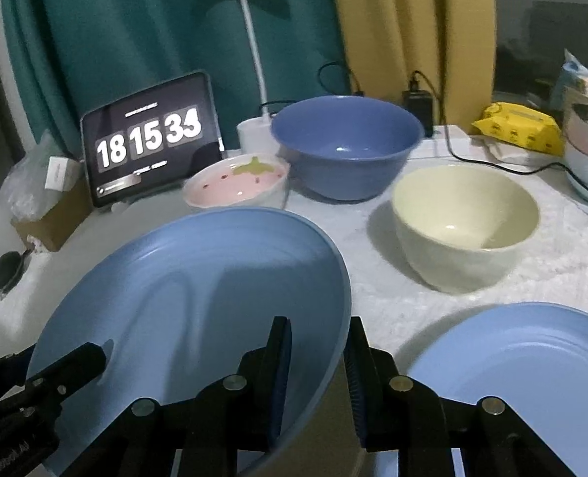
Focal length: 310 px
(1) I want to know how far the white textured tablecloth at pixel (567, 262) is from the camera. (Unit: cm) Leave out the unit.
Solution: 19.6
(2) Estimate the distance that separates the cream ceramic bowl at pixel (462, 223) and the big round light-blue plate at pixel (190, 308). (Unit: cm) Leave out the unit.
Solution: 24.1
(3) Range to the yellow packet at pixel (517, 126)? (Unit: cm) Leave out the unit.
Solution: 32.8
